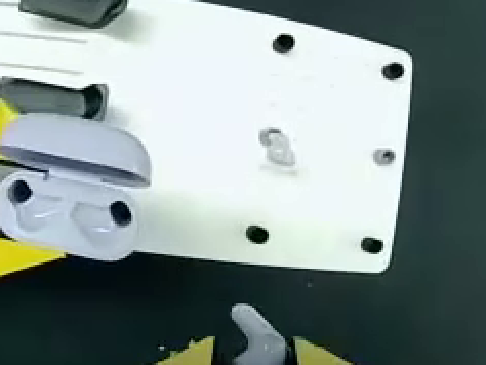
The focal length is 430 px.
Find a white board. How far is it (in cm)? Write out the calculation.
Position in the image: (195, 74)
Opposite edges: (167, 253), (200, 3)
Size in the image = sqrt((200 - 167)^2 + (253 - 3)^2) = 252 px
Physical size: about 15.8 cm
Distance = focal length * physical size / size in the image = 430 * 15.8 / 252 = 27.0 cm
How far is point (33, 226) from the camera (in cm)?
12.2
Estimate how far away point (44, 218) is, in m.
0.123
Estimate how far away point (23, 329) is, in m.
0.242
